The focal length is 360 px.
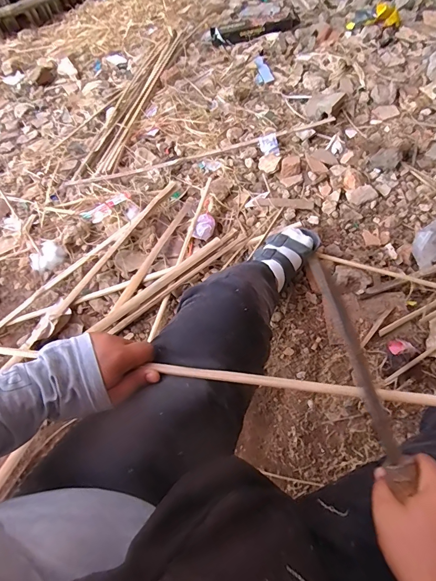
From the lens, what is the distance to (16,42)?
5.896 ft

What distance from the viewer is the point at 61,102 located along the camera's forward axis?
4.735ft

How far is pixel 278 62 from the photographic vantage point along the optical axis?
1467mm

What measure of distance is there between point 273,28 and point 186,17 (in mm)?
474

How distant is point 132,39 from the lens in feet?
5.431

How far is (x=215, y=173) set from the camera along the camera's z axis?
1105 millimetres

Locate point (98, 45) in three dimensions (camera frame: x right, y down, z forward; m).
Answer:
(-0.551, -1.128, 1.650)

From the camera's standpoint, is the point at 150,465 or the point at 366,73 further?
the point at 366,73

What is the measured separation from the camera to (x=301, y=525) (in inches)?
14.89

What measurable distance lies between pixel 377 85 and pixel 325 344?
3.418ft

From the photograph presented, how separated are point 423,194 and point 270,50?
3.028 feet

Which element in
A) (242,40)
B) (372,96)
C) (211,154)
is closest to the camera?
(211,154)

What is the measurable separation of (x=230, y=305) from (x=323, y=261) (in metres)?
0.524

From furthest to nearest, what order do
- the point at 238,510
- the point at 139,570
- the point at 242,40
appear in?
the point at 242,40
the point at 238,510
the point at 139,570

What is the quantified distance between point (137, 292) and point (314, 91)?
3.343 ft

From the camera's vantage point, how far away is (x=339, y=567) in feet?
1.272

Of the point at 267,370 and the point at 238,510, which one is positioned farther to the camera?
the point at 267,370

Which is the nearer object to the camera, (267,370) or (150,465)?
(150,465)

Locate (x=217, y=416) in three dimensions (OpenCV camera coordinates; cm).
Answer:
(-0.1, 14.4, 40.7)

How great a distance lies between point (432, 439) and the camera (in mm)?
565

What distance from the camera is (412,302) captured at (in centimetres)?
85.8

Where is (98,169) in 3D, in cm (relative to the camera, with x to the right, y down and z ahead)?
(-37.9, -38.2, 113.4)

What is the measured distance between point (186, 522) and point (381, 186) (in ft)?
3.350
